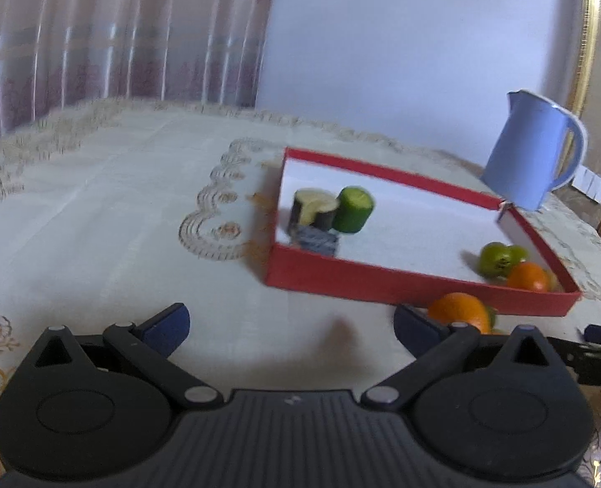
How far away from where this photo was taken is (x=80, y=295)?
0.490ft

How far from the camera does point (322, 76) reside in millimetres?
1107

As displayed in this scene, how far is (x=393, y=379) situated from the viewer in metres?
0.068

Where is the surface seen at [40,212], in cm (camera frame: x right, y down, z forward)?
(-22.3, -2.5, 19.6)

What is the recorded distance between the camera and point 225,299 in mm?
181

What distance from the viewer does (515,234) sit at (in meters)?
0.339

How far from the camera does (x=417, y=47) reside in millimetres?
919

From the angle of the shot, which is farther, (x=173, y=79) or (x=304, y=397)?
(x=173, y=79)

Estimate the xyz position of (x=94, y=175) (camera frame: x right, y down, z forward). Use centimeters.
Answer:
(-21.2, -6.8, 26.3)

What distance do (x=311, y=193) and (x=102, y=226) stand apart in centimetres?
16.8

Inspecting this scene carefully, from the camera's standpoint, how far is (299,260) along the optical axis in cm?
18.3

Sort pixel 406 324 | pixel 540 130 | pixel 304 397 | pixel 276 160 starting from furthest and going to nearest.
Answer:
pixel 540 130 → pixel 276 160 → pixel 406 324 → pixel 304 397

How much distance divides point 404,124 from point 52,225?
46.21 inches

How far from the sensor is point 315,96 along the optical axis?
3.801ft

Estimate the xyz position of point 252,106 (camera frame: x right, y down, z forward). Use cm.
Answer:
(-21.1, -61.0, 127.0)

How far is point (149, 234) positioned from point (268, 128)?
348mm

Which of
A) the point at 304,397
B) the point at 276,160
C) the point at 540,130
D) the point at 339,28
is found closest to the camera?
the point at 304,397

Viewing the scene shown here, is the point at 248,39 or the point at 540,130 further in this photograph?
the point at 248,39

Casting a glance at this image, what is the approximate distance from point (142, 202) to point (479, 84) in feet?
3.837

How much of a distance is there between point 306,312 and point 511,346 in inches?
5.06

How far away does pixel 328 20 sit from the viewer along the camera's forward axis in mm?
980

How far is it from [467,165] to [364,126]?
0.593 meters

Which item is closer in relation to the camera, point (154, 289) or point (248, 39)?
point (154, 289)
